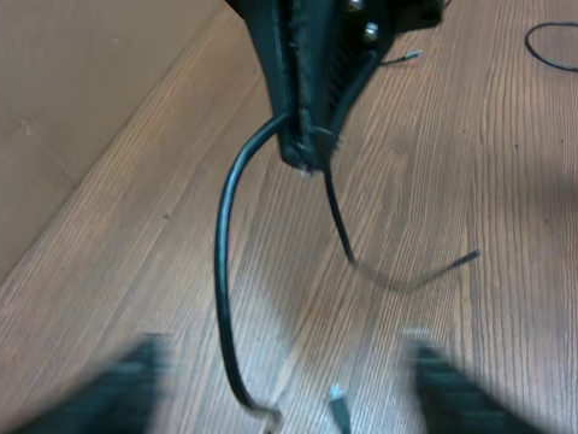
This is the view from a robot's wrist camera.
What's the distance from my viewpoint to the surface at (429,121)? About 604 mm.
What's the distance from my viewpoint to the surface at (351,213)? About 523 mm.
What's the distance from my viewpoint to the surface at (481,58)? About 674 mm.
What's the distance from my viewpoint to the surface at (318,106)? About 154 mm.
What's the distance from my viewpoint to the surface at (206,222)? About 532 mm.
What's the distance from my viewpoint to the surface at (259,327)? About 450 mm.
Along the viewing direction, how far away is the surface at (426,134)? About 589 mm.
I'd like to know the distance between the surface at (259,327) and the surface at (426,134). About 376 mm.
